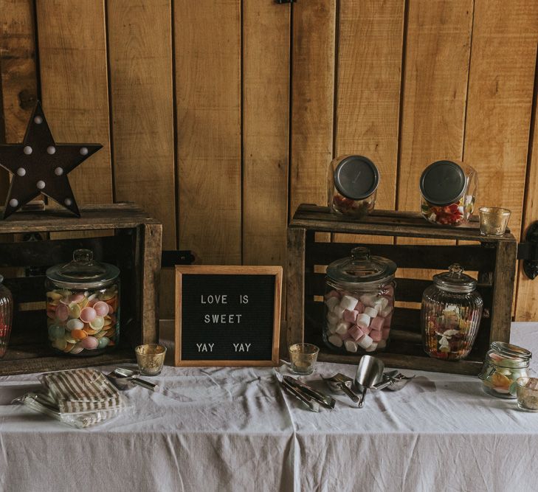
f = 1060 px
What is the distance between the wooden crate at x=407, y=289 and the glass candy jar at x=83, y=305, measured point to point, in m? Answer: 0.84
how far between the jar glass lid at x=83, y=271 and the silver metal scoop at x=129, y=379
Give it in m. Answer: 0.29
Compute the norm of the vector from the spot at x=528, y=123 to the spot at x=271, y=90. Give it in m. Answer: 0.70
